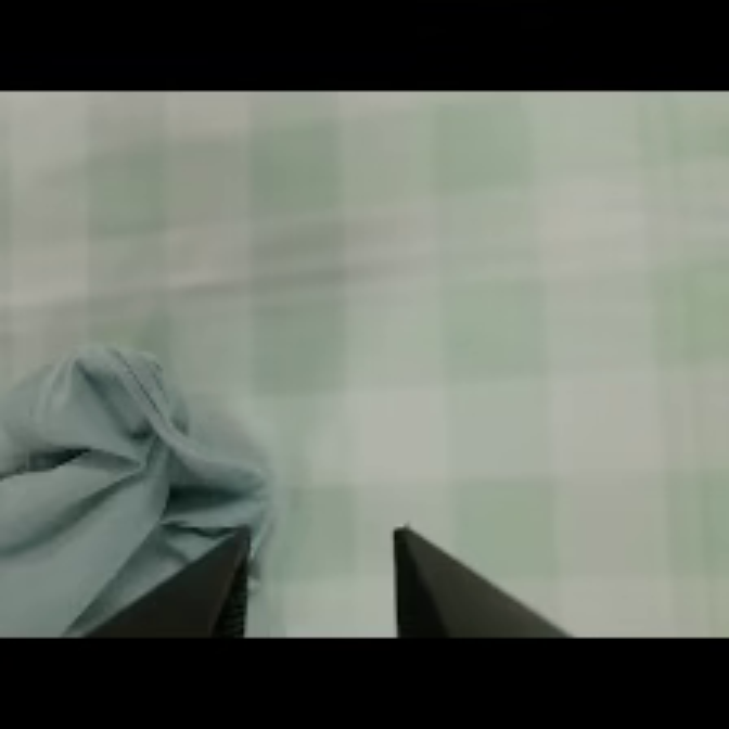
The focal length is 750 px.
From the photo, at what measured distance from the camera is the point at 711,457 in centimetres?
27.9

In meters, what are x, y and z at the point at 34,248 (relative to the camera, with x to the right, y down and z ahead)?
(-0.133, -0.074, 0.352)

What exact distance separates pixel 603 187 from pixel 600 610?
0.167m

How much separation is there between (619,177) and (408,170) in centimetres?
8.5

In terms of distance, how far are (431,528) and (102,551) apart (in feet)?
0.466

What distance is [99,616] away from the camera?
1.061 ft

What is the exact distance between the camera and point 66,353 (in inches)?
13.47

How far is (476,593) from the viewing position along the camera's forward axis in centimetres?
15.1

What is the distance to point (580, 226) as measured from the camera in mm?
302

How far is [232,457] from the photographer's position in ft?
1.044

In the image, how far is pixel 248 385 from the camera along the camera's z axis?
0.321 m

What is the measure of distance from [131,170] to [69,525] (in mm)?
165

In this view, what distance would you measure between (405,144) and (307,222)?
5.3 centimetres

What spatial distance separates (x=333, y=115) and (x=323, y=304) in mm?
86

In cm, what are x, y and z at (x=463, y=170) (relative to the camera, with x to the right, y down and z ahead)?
(6.2, -9.9, 31.5)

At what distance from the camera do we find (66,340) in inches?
13.51

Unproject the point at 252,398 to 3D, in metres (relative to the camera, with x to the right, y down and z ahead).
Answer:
(-0.028, -0.003, 0.320)

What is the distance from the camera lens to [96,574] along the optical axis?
1.065 ft
